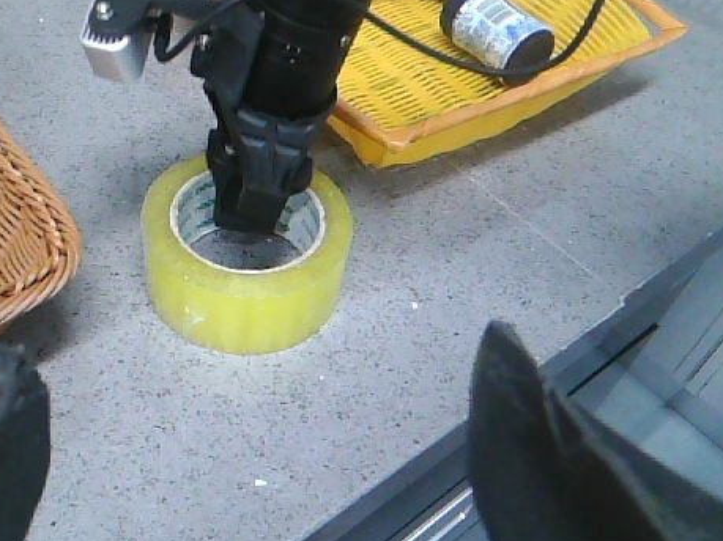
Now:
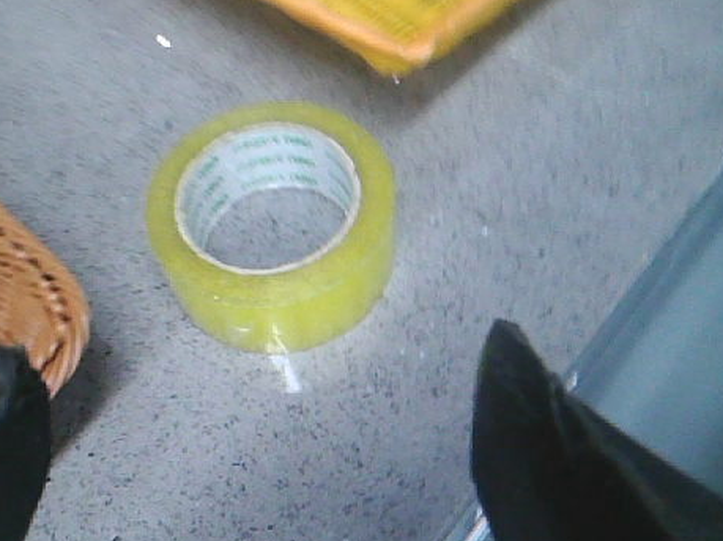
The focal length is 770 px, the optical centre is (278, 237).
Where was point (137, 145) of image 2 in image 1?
[147, 164]
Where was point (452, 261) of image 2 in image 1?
[382, 320]
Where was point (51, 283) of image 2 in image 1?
[56, 225]
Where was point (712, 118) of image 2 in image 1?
[617, 271]
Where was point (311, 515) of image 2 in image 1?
[209, 481]
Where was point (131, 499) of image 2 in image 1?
[60, 430]
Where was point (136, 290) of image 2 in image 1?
[114, 272]
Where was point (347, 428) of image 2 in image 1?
[259, 423]
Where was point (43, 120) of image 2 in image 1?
[73, 124]
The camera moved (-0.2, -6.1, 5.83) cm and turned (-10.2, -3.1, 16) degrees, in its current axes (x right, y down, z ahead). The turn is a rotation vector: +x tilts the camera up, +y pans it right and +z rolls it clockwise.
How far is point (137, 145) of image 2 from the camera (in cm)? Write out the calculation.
Same point in image 1: (147, 164)
Lens distortion: small
Without the rotation = (147, 164) rotated by (10.2, 3.1, -16) degrees = (151, 59)
Disparity in y = 59 - 145 = -86 px
Pixels from centre = 59 - 237 = -178 px
Depth = (focal length * move down - pixels from centre * move ahead) / disparity = (770 * (-6.1) - (-178) * 5.83) / (-86) = (-4697 - (-1037.74)) / (-86) = -3659.26 / (-86) = 42.5 cm
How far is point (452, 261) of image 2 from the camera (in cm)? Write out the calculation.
Same point in image 1: (382, 320)
Lens distortion: small
Without the rotation = (382, 320) rotated by (10.2, 3.1, -16) degrees = (424, 146)
Disparity in y = 146 - 261 = -115 px
Pixels from centre = 146 - 237 = -91 px
Depth = (focal length * move down - pixels from centre * move ahead) / disparity = (770 * (-6.1) - (-91) * 5.83) / (-115) = (-4697 - (-530.53)) / (-115) = -4166.47 / (-115) = 36.2 cm
